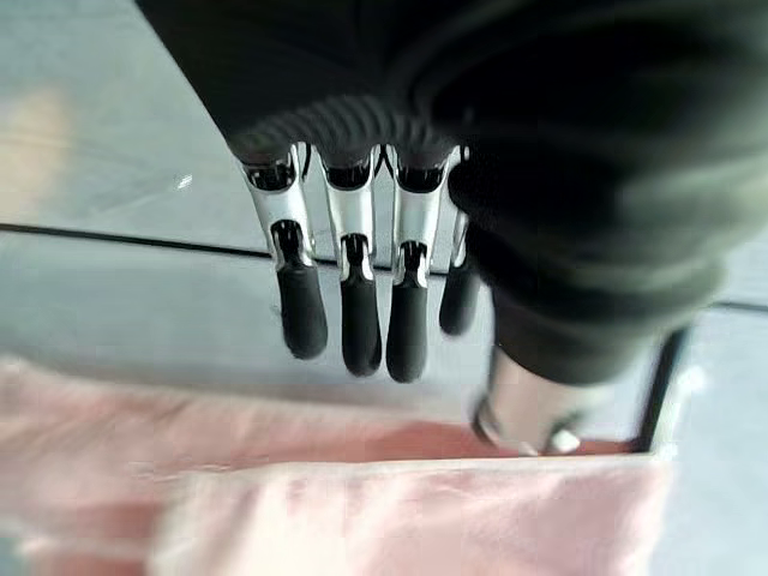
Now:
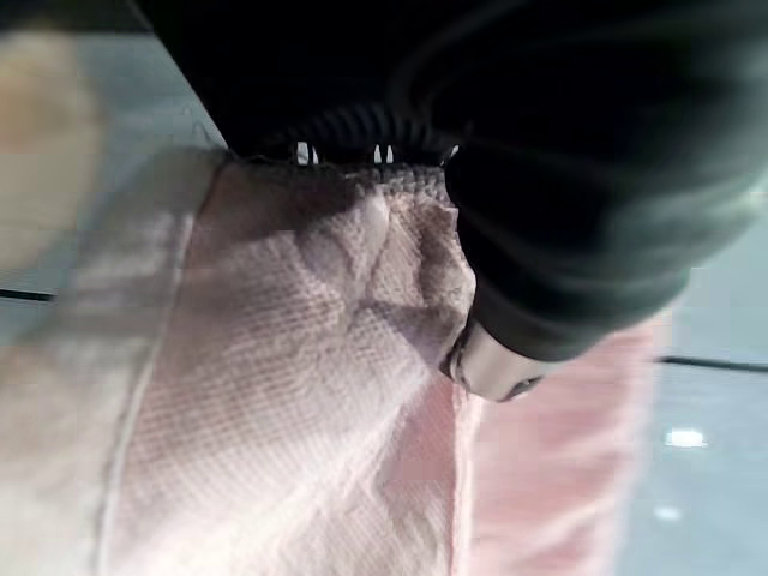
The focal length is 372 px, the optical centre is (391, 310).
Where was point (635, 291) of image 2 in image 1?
on the gripper
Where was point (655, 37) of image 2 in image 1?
on the gripper
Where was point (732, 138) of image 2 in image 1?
on the gripper
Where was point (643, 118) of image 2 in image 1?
on the gripper
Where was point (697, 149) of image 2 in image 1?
on the gripper
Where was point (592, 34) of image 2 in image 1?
on the gripper
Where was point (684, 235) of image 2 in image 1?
on the gripper
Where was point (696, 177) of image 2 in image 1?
on the gripper
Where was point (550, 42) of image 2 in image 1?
on the gripper
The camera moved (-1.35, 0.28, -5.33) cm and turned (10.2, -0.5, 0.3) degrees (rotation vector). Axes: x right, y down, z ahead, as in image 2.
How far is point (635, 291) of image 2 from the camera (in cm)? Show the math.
In image 1: it moves with the camera, so can't triangulate
Depth ≈ 6.7 cm
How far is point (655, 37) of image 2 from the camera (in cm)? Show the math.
In image 1: it moves with the camera, so can't triangulate
Depth ≈ 3.5 cm
